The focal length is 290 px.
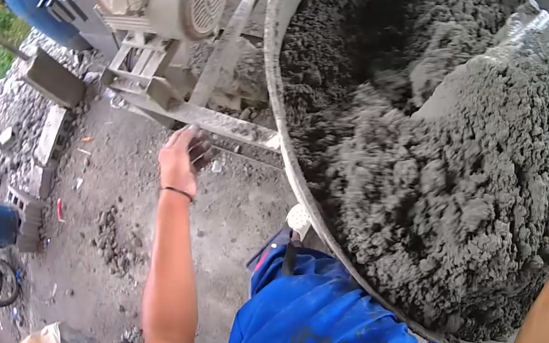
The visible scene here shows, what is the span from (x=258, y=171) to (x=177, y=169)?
1090mm

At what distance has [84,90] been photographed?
5.817ft

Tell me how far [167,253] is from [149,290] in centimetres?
6.5

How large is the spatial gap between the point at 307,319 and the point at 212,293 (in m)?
1.314

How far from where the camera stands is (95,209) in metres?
1.627

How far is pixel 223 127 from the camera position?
39.12 inches

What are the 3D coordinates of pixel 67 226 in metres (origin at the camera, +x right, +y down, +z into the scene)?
(-1.445, 0.383, 1.611)

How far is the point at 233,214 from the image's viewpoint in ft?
4.945

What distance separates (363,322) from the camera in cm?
28.1

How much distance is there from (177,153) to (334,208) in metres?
0.262

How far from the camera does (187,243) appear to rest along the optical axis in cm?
43.3

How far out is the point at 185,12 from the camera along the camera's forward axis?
685 millimetres

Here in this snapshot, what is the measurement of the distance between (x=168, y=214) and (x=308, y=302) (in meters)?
0.241

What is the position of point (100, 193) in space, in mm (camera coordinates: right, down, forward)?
(-1141, 145, 1649)

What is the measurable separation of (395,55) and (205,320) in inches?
61.05

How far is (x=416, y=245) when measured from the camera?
0.395 meters

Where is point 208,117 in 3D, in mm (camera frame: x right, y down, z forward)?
(-240, -191, 1015)

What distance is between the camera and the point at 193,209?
1556 mm
